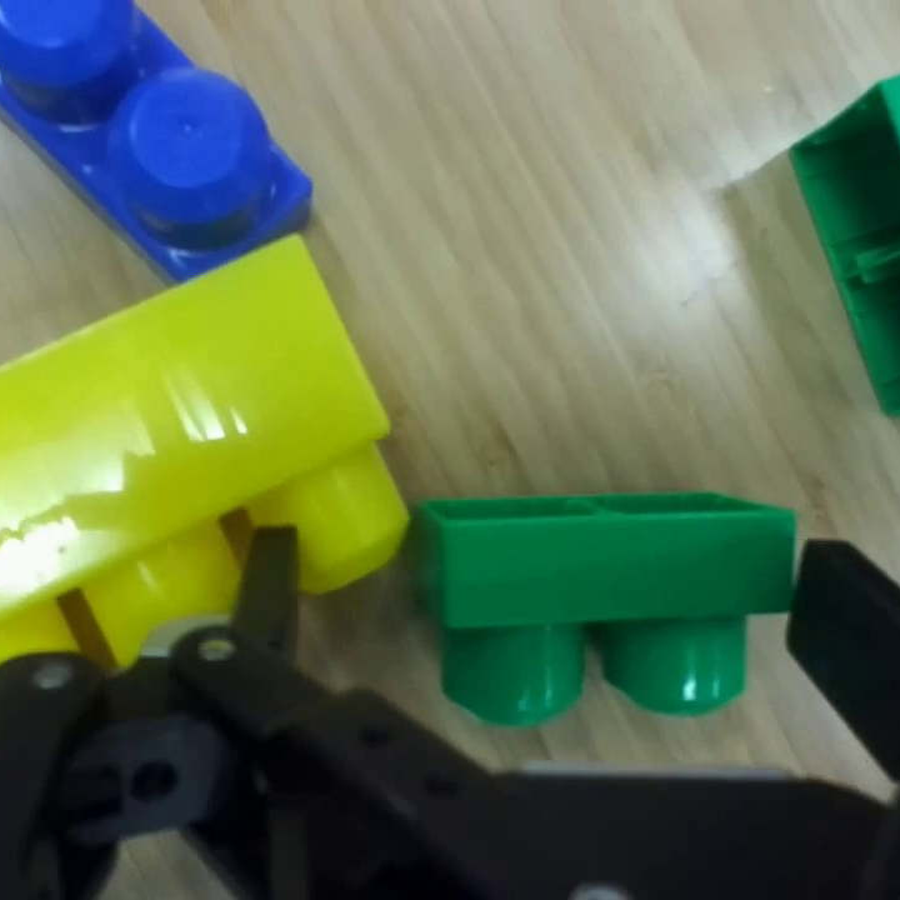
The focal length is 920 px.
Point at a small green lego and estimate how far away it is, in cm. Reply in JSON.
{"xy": [605, 564], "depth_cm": 15.7}
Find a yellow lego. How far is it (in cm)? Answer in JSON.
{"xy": [88, 463], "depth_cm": 15.0}
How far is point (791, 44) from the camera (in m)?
0.202
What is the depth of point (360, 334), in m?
0.188
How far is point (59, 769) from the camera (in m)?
0.093
